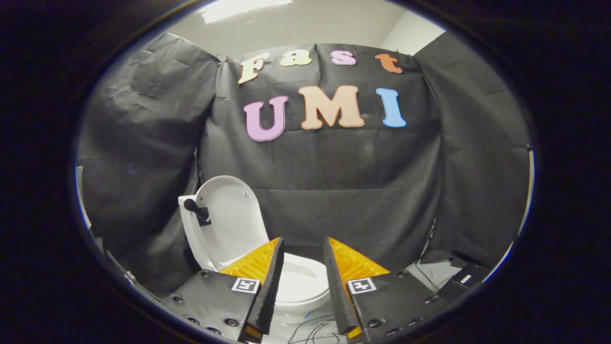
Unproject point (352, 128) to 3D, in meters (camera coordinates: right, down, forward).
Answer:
(0.233, -0.307, 0.777)

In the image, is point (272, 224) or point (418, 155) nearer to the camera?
point (418, 155)

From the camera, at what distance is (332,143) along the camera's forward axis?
80.7 centimetres

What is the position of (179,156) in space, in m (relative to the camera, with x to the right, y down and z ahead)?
(-0.789, -0.153, 0.709)

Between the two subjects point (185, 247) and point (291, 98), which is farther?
point (291, 98)

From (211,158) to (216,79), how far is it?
743mm

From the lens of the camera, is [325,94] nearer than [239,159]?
Yes

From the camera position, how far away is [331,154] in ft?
2.679

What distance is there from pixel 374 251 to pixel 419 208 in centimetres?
39.0

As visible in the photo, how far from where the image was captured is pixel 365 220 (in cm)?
80.6

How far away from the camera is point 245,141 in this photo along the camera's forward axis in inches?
35.33

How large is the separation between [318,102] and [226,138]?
63.0cm

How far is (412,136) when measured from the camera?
0.714 m

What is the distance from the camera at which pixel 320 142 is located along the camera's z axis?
81.9cm

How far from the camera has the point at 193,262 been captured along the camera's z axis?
0.579 m

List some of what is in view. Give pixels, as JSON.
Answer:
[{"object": "lid", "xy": [231, 215]}]

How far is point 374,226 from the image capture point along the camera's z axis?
2.603 ft

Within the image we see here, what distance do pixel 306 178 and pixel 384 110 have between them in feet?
2.076
